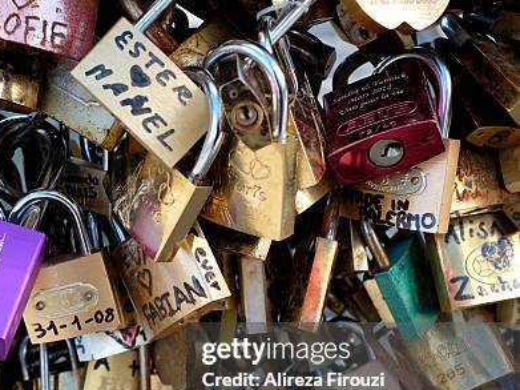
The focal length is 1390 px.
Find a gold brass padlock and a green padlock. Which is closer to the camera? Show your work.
Gold brass padlock: at (256, 156), depth ≈ 48.6 cm
Green padlock: at (404, 282), depth ≈ 56.6 cm
Comparison: 48.6 < 56.6
Closer: gold brass padlock
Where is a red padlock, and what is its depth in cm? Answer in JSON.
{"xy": [381, 125], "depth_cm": 50.6}
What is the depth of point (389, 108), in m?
0.51
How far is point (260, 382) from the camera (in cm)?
58.7
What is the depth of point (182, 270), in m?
0.52
